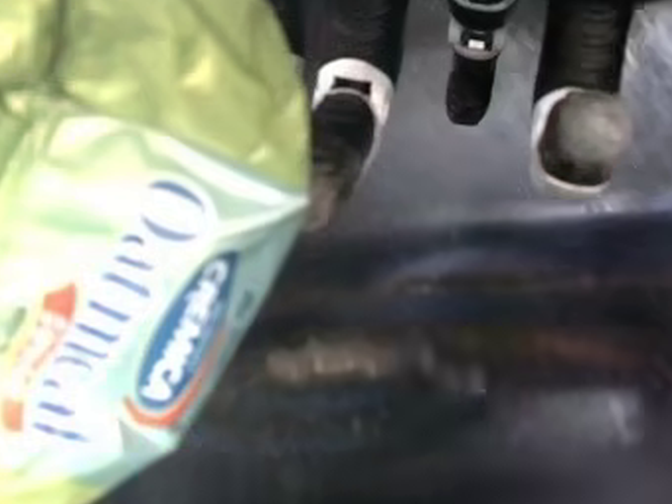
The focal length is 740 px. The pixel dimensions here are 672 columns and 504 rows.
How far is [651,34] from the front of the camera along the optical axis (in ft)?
0.86

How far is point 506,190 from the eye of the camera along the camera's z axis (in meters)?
0.30

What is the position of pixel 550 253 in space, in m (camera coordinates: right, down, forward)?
(0.083, 0.002, 0.279)

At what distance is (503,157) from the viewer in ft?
0.96

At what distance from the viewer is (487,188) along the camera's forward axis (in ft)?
0.98

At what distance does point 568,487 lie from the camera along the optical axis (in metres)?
0.10

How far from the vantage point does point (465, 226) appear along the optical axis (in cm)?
30.5

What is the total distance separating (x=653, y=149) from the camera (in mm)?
267

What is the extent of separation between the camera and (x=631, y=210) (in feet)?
0.89

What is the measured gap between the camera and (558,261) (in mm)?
274
